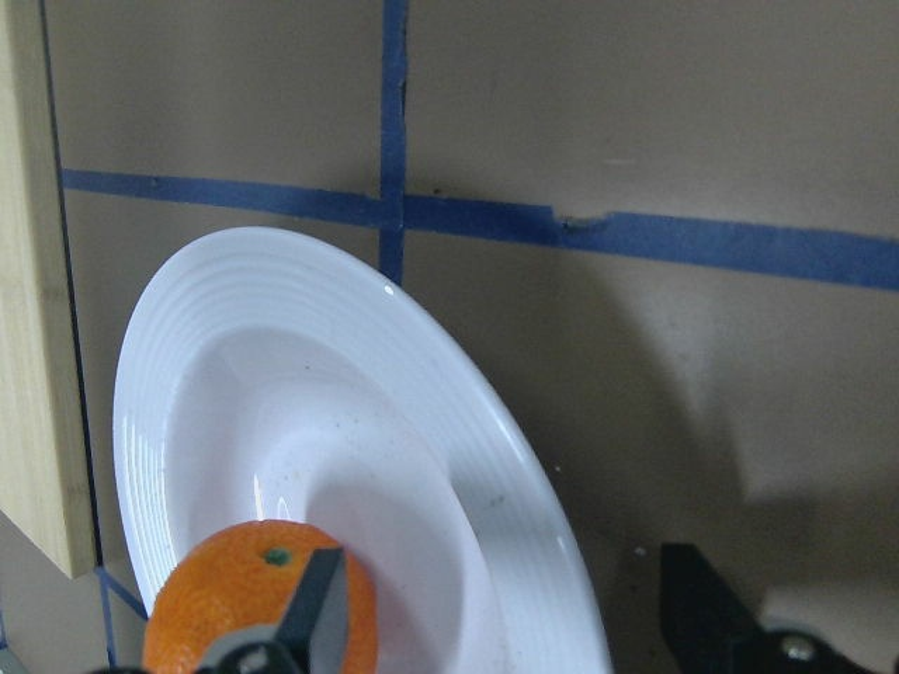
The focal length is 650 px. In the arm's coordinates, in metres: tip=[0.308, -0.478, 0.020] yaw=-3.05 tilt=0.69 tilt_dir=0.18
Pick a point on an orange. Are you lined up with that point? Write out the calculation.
Orange: pixel (235, 582)
Spot straight below the gripper: (547, 543)
Gap right in the picture: about -0.076 m
Gap up in the picture: about -0.015 m
Picture right, in the arm's axes = (cos(yaw), sin(yaw)) = (cos(-3.05), sin(-3.05)) = (-0.996, -0.091)
Picture up, in the arm's axes = (-sin(yaw), cos(yaw)) = (0.091, -0.996)
Move = gap right * picture right + gap up * picture up = -0.076 * (-0.996, -0.091) + (-0.015) * (0.091, -0.996) = (0.074, 0.022) m
Goal = tip + move = (0.308, -0.478) + (0.074, 0.022) = (0.382, -0.456) m
Distance to move = sqrt(0.074^2 + 0.022^2) = 0.077 m
Lined up (within 0.02 m)? 0.077 >= 0.02, so no
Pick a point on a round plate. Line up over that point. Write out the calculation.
Round plate: pixel (288, 389)
Spot straight below the gripper: (547, 543)
Gap right in the picture: about -0.089 m
Gap up in the picture: about 0.034 m
Picture right, in the arm's axes = (cos(yaw), sin(yaw)) = (cos(-3.05), sin(-3.05)) = (-0.996, -0.091)
Picture up, in the arm's axes = (-sin(yaw), cos(yaw)) = (0.091, -0.996)
Move = gap right * picture right + gap up * picture up = -0.089 * (-0.996, -0.091) + 0.034 * (0.091, -0.996) = (0.092, -0.026) m
Goal = tip + move = (0.308, -0.478) + (0.092, -0.026) = (0.400, -0.504) m
Distance to move = sqrt(0.092^2 + (-0.026)^2) = 0.096 m
Lined up to begin with (within 0.02 m)? 0.096 >= 0.02, so no
